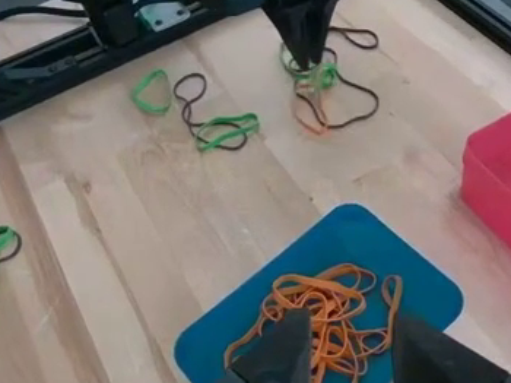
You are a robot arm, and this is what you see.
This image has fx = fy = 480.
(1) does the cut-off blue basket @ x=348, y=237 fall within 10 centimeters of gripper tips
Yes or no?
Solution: No
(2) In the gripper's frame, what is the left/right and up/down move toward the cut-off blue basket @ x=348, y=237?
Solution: 2.1 centimeters right, 8.1 centimeters down
